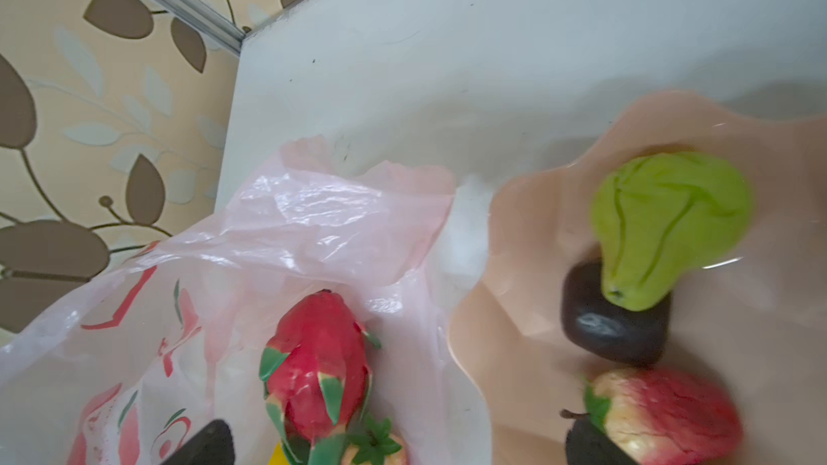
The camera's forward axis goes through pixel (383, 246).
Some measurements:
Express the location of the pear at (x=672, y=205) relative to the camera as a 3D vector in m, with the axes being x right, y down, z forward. [0.133, -0.018, 0.164]
